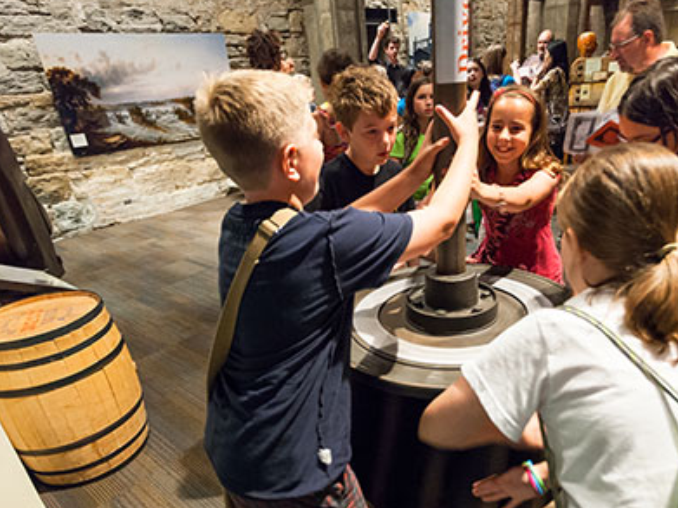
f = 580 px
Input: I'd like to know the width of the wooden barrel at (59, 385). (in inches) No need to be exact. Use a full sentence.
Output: The width across the wooden barrel at (59, 385) works out to 22 inches.
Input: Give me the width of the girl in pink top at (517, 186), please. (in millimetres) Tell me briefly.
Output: The girl in pink top at (517, 186) measures 301 millimetres across.
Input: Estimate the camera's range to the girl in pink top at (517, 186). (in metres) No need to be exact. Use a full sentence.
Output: The camera is separated from the girl in pink top at (517, 186) by 1.96 metres.
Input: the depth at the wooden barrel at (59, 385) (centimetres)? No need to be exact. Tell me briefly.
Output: The wooden barrel at (59, 385) sits 213 centimetres from the camera.
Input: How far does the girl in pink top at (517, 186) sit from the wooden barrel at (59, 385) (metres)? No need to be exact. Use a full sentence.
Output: The actual distance between the wooden barrel at (59, 385) and the girl in pink top at (517, 186) is close to 1.79 metres.
